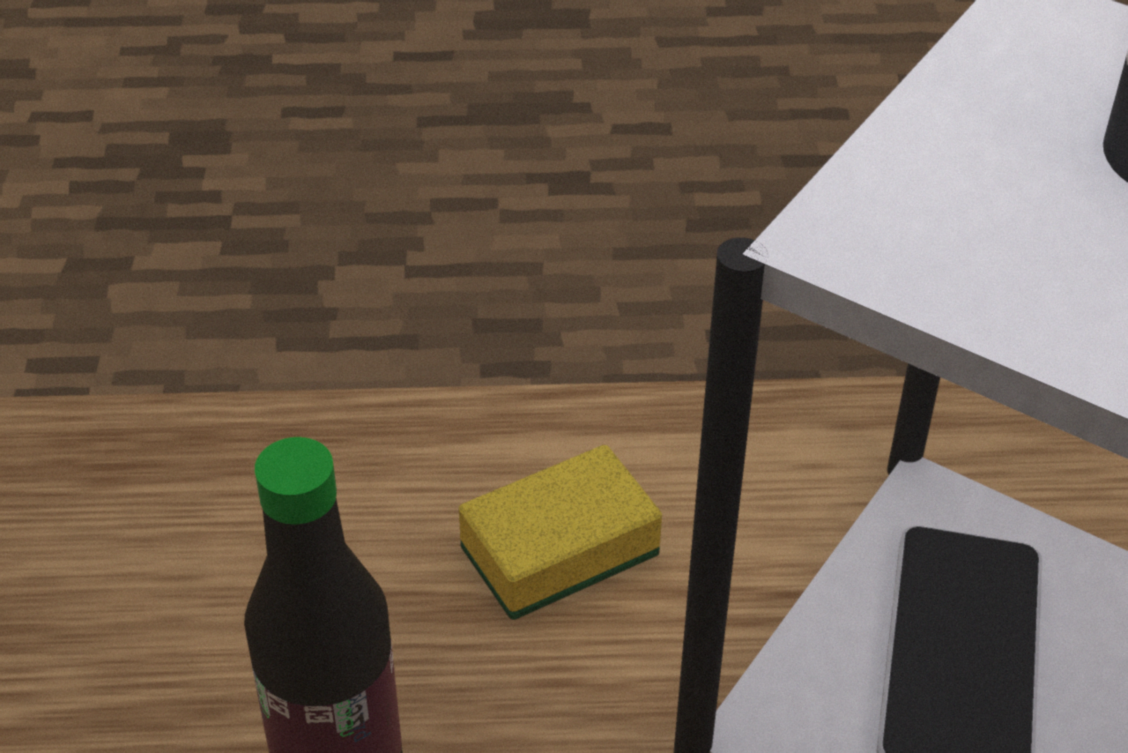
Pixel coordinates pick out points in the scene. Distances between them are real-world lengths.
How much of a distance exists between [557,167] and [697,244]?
10.50 inches

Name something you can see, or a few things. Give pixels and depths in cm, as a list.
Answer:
- sponge (560,531): 92.0 cm

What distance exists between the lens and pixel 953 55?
2.370ft

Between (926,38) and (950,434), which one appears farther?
(926,38)

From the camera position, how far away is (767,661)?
884 millimetres

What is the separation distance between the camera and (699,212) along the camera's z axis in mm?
2604

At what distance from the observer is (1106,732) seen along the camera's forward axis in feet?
2.808

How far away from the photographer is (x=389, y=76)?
9.316 ft

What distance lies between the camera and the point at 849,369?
7.793 feet

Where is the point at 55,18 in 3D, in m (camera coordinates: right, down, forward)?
(-0.837, -0.590, 2.950)

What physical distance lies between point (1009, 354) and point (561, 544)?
1.184 ft

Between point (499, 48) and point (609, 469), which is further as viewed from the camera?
point (499, 48)

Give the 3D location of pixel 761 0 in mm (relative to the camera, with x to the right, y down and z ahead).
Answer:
(331, -629, 2999)

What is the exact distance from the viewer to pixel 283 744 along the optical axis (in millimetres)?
776

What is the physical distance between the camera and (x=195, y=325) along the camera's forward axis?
95.60 inches

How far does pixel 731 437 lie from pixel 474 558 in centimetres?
28.3

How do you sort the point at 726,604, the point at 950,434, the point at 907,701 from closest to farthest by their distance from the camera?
the point at 726,604 → the point at 907,701 → the point at 950,434

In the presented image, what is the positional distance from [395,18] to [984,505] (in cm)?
216.2
